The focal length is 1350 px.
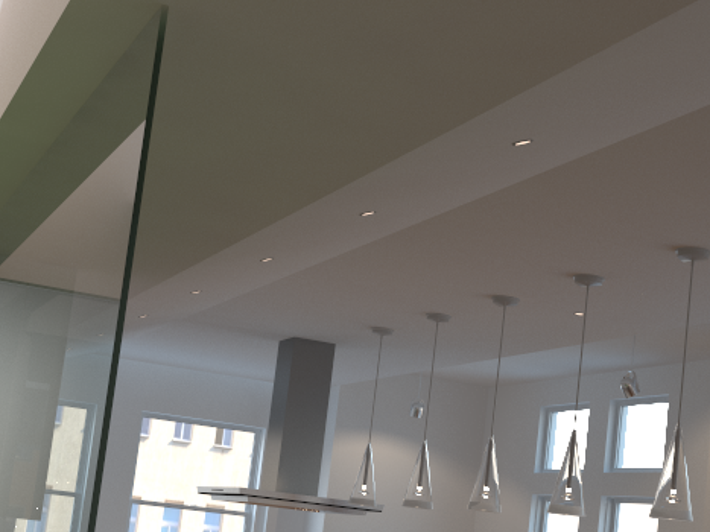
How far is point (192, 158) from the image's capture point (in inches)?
140

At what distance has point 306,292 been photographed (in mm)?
6717

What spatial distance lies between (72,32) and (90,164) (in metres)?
0.33

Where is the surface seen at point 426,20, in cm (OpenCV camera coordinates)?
(13, -44, 244)

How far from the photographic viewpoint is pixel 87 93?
3.12 m

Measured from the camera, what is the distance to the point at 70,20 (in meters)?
2.68

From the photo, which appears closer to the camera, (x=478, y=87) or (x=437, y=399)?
(x=478, y=87)

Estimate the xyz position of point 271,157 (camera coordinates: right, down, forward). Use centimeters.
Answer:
(-21, -27, 344)

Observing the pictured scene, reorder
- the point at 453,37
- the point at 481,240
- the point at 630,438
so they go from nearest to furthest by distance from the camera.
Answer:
the point at 453,37, the point at 481,240, the point at 630,438

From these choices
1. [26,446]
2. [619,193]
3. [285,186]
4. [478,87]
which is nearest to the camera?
[478,87]

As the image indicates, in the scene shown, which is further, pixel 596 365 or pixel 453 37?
pixel 596 365

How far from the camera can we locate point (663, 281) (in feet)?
18.0

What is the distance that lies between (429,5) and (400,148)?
868 millimetres

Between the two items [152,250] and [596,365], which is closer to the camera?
[152,250]

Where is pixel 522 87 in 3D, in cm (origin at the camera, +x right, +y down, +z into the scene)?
(33, -36, 271)

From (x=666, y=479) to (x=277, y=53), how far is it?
8.67 ft

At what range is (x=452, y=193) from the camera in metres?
4.29

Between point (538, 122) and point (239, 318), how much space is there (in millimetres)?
4792

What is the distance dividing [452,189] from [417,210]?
0.43 m

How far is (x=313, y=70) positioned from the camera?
109 inches

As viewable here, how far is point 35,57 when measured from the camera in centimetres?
293

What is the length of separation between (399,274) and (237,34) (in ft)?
11.2

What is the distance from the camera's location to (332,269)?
6.08 m
